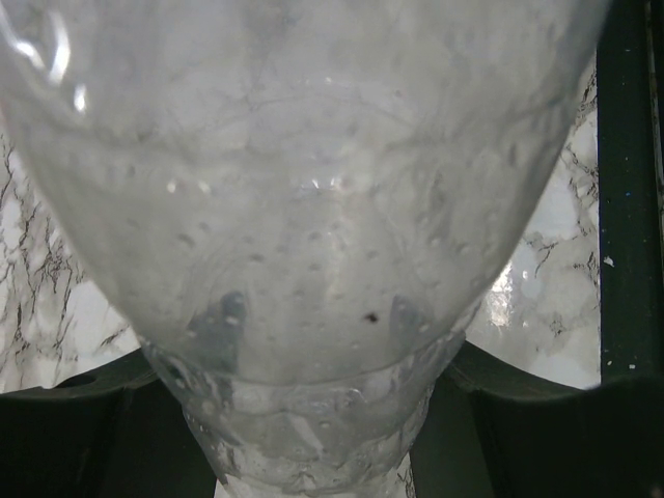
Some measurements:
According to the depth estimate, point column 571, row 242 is 20.1 centimeters from the camera.
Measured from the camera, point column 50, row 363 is 21.5 centimeters away.
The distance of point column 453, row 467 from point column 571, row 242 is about 16.6 centimeters.
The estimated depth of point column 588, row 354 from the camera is 18.5 centimeters.
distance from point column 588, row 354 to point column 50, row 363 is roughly 27.1 centimeters
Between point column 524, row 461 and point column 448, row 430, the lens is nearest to point column 524, row 461.
